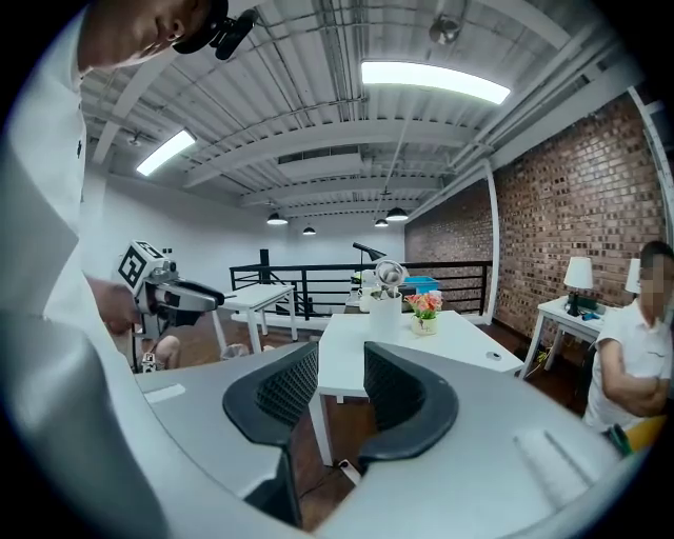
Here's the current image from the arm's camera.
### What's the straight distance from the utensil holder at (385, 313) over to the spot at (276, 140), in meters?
about 2.79 m

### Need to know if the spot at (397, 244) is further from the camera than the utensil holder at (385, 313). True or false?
true

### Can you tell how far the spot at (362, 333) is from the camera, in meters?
about 0.76 m

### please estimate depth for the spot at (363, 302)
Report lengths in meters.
about 1.04 m

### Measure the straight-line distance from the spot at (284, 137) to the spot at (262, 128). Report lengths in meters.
about 0.39 m

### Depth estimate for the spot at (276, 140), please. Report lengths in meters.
about 1.98 m

